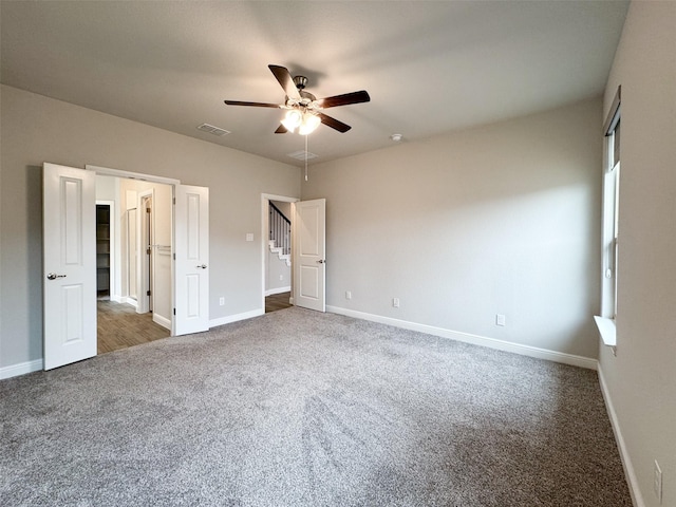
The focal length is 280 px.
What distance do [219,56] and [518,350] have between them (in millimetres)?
4237

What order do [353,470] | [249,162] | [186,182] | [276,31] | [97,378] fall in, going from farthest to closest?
[249,162] → [186,182] → [97,378] → [276,31] → [353,470]

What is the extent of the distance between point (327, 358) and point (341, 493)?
1.68 meters

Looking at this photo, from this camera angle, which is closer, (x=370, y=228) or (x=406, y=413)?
(x=406, y=413)

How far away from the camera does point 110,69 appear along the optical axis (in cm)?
238

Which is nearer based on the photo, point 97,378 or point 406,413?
point 406,413

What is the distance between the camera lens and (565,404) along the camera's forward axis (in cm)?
224

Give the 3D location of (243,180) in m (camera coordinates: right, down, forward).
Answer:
(-1.59, -1.23, 4.63)

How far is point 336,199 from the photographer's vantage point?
5.05 meters

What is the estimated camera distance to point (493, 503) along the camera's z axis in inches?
54.4

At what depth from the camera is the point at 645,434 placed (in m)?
1.30

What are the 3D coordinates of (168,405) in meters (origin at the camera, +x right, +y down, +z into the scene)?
(-1.35, 1.21, 2.20)

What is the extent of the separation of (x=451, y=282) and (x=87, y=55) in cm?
436

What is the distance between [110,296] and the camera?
6203 mm

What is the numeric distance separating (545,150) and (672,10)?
7.10 feet

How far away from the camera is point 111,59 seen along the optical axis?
7.39 feet

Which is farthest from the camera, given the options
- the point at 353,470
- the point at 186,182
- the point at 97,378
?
the point at 186,182

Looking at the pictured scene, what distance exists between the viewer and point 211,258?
4.26 meters

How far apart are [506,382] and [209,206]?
4.34m

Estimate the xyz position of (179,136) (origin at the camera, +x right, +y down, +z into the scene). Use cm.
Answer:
(-222, -163, 386)

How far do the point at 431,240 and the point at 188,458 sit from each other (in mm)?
3472

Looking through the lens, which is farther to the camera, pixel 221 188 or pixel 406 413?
pixel 221 188

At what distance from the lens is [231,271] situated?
453cm
